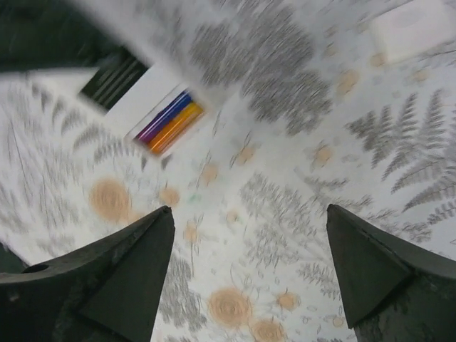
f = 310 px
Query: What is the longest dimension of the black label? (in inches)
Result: Around 1.2 inches, longest side.
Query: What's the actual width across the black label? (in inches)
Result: Around 0.7 inches across.
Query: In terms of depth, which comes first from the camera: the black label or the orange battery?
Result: That would be the black label.
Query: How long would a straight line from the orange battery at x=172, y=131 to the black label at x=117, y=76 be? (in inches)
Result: About 1.8 inches apart.
